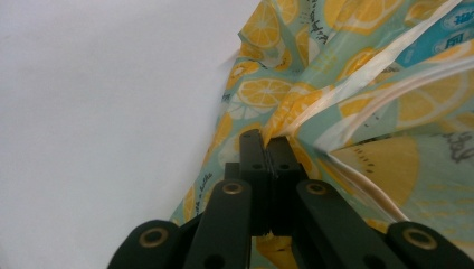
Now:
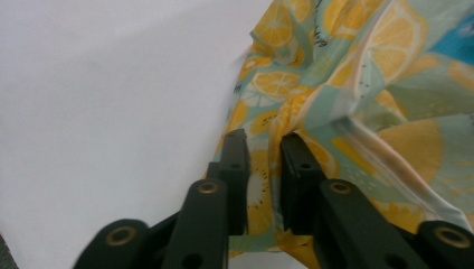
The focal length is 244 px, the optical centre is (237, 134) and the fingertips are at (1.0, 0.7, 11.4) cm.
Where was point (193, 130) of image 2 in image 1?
[182, 139]
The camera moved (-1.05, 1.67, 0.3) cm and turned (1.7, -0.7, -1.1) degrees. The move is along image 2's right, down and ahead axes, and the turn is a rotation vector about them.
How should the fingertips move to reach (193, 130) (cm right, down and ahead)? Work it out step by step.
In image 1: (182, 139)
Lens distortion: small
Without the rotation = (182, 139) rotated by (-1.7, 0.7, 1.1) degrees = (185, 145)
Shift in y = 145 - 130 = 15 px
Pixels from centre = 145 - 134 = 11 px
Depth = (focal length * move down - pixels from centre * move ahead) / shift = (244 * 1.67 - 11 * 0.3) / 15 = (407.48 - 3.3) / 15 = 404.18 / 15 = 26.9 cm
Right of the camera = (x - centre x) * depth / focal length = (193 - 237) * 26.9 / 244 = -4.9 cm
Down from the camera = (y - centre y) * depth / focal length = (130 - 134) * 26.9 / 244 = -0.4 cm
From the fingertips = (right, down, depth) - fingertips = (-4.9, -0.4, 26.9) - (1.0, 0.7, 11.4) = (-5.9, -1.1, 15.5) cm
If I closed now, would that point be between the fingertips? no
